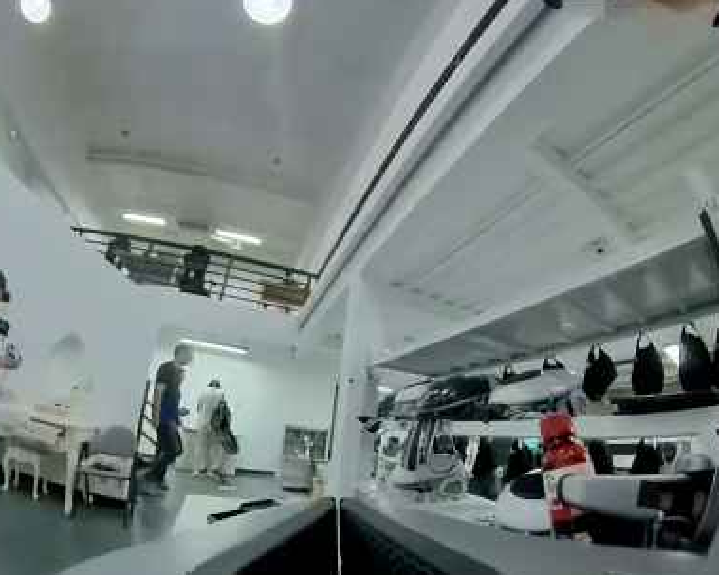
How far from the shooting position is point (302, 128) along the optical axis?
4.912 meters

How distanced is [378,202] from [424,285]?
126.3 cm

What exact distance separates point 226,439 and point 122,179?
21.057ft

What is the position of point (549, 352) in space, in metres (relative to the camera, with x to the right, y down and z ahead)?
(1.019, 0.299, 1.360)

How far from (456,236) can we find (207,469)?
509.7 cm

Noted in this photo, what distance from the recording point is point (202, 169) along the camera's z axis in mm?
5729

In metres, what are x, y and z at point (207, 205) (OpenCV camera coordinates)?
(-3.714, -2.177, 6.732)

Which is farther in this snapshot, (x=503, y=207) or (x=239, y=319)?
(x=239, y=319)

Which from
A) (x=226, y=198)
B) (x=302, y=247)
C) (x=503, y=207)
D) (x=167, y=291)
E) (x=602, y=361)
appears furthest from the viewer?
(x=302, y=247)

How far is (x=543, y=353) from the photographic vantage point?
4.557 feet

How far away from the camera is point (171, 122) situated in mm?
4650

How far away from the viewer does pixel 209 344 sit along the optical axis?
4933 millimetres

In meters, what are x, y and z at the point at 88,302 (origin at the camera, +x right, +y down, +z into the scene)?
(-2.779, -0.004, 2.275)

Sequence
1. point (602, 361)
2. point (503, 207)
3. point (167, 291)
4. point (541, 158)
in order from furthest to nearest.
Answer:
point (167, 291)
point (503, 207)
point (541, 158)
point (602, 361)

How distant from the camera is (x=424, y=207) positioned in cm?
177.1

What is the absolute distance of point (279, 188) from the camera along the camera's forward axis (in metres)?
6.316

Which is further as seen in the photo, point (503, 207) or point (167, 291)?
point (167, 291)

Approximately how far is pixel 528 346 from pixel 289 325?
13.341 feet

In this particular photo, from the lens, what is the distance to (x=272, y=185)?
20.468 feet

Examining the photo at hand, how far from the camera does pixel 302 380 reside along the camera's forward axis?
222.52 inches

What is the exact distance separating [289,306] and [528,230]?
161.27 inches

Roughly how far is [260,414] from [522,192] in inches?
214.06

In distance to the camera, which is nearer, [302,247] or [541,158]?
[541,158]
